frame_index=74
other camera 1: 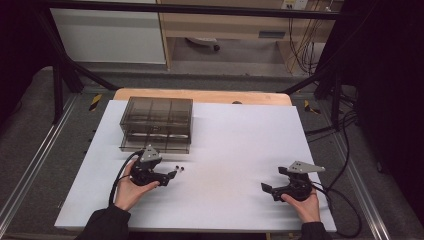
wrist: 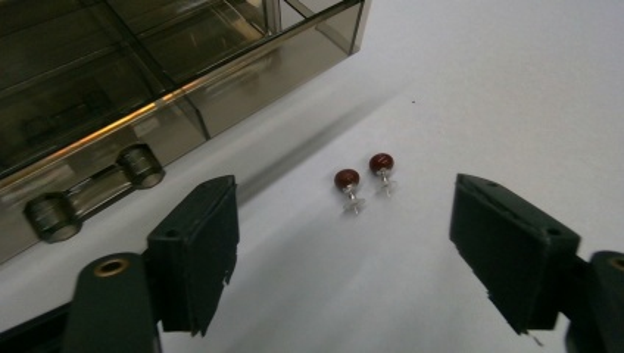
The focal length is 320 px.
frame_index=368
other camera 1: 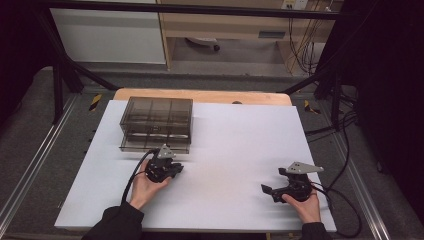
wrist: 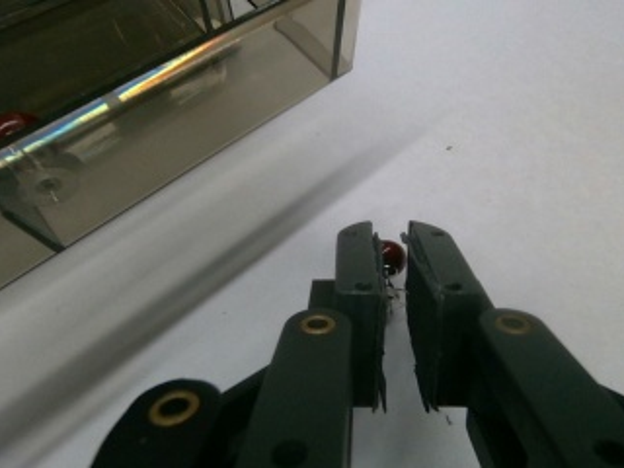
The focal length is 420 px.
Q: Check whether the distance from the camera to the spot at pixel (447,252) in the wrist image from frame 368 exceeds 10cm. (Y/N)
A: N.
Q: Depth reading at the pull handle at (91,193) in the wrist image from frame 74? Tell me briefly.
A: The camera is 8.9cm from the pull handle at (91,193) in the wrist image from frame 74.
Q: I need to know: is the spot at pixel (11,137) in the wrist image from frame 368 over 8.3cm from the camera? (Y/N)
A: N.
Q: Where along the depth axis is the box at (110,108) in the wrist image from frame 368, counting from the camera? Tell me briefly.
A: Estimated at 6.8cm.
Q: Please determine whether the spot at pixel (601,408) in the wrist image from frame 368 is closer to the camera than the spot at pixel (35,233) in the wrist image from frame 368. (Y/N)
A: Y.
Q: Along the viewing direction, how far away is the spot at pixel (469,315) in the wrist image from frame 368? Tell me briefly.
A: 7.3cm from the camera.
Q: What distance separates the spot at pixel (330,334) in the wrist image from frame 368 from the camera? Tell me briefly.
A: Roughly 6.9cm from the viewpoint.
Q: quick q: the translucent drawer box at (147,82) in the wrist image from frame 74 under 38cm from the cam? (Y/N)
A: Y.
